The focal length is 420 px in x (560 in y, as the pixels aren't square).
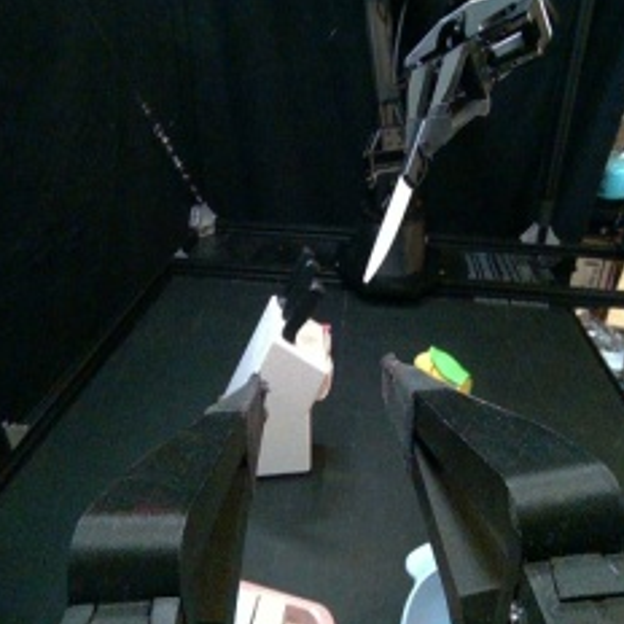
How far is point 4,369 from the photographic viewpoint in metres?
0.45

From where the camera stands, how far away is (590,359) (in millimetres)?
566

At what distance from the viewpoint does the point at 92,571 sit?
6.9 centimetres

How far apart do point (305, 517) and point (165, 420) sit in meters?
0.20

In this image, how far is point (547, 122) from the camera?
0.75m

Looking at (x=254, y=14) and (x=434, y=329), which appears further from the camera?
(x=254, y=14)

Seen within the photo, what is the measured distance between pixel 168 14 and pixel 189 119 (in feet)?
0.45

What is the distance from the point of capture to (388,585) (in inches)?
14.07

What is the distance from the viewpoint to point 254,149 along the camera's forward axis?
2.767 feet

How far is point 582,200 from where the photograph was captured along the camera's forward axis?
77.3 cm

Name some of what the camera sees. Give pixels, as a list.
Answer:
- knife [391,232]

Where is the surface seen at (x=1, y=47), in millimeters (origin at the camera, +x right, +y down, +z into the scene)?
(-315, -202, 433)

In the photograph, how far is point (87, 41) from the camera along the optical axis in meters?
0.55

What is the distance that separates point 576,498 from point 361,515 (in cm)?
35.7

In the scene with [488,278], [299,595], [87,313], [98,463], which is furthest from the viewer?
[488,278]

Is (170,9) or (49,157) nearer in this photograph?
(49,157)

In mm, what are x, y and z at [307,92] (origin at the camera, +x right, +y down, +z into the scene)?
(-7, -310, 799)

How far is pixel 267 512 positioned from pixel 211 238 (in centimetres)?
52.9
